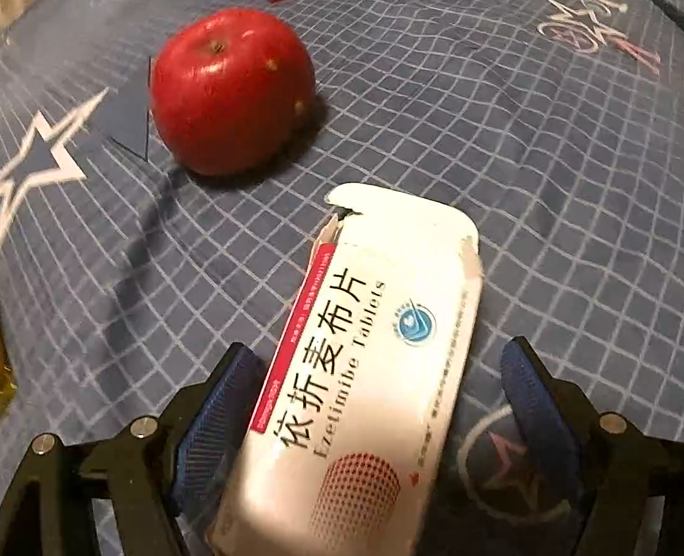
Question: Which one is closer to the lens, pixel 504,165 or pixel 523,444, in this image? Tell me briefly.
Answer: Pixel 523,444 is the nearer one.

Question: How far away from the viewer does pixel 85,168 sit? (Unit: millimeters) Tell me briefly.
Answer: The camera is 182 mm from pixel 85,168.

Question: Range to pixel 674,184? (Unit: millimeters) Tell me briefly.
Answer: 112 mm or so.

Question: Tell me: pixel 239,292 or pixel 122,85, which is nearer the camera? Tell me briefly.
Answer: Pixel 239,292 sits closer.

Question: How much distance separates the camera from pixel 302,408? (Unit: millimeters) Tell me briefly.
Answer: It's about 88 mm away.

